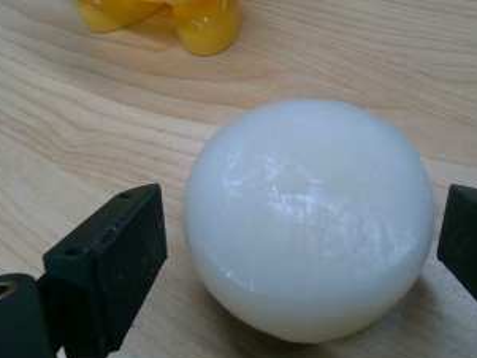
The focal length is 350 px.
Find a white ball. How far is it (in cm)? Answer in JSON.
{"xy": [309, 194], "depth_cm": 8.4}
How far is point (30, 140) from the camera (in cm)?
14.7
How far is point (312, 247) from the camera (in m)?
0.08
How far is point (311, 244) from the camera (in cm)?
7.9
